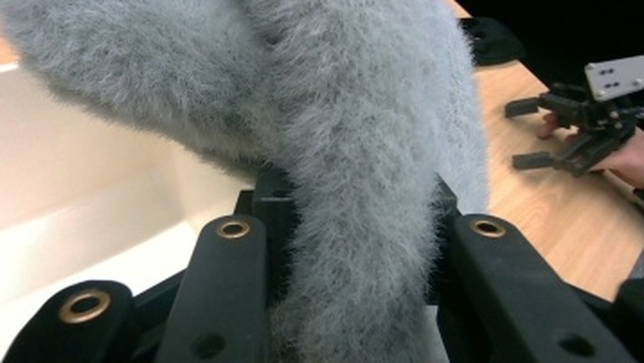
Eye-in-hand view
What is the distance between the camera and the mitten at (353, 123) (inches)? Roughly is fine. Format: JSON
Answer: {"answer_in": 3}
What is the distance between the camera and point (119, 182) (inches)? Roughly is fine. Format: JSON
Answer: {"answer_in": 12}
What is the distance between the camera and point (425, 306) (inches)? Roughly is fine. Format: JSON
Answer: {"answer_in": 3}
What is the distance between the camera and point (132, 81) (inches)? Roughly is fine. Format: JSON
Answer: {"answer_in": 3}
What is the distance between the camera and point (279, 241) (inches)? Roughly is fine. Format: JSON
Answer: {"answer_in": 3}
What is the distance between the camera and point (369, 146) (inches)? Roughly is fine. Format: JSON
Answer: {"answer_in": 3}
